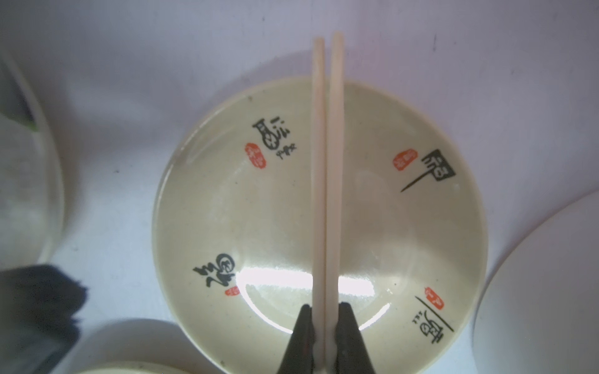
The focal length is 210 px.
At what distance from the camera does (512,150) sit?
0.321ft

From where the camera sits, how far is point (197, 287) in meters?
0.11

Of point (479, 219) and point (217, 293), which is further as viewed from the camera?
point (217, 293)

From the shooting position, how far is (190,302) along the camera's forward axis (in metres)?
0.11

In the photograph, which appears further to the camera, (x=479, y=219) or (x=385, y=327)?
(x=385, y=327)

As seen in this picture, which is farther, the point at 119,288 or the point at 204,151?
the point at 119,288

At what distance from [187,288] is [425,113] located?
0.469 feet

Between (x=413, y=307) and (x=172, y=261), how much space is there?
125 mm

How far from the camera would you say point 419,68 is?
9.3 centimetres

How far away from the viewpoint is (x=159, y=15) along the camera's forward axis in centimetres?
9.2

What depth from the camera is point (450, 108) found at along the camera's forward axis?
0.314 feet

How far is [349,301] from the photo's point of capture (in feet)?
0.38

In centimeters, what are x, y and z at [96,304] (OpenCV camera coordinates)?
(-13.2, 6.0, 12.5)

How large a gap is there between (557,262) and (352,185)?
9.1 cm

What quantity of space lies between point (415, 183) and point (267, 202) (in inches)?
2.77

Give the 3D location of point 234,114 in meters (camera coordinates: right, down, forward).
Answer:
(-0.033, -0.031, 0.085)

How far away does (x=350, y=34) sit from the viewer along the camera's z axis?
0.09 metres

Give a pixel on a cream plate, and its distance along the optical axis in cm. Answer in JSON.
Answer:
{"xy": [227, 210], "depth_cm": 10.4}
